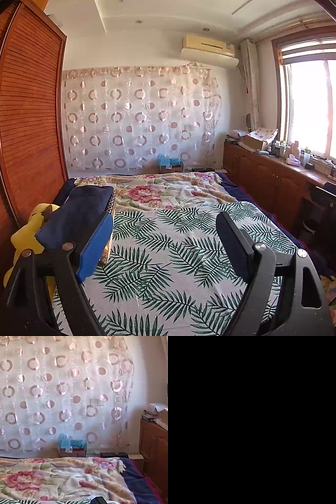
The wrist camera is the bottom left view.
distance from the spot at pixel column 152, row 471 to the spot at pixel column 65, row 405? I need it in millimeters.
The distance is about 1199 mm.
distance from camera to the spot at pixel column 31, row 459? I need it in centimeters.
Estimated at 146.1 cm.
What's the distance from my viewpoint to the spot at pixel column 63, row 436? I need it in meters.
Close to 2.165 m.
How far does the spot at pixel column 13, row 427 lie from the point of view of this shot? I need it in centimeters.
Estimated at 207.5 cm.
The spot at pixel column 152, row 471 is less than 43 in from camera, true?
no
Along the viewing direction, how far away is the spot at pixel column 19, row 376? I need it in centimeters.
About 200.1 cm from the camera.
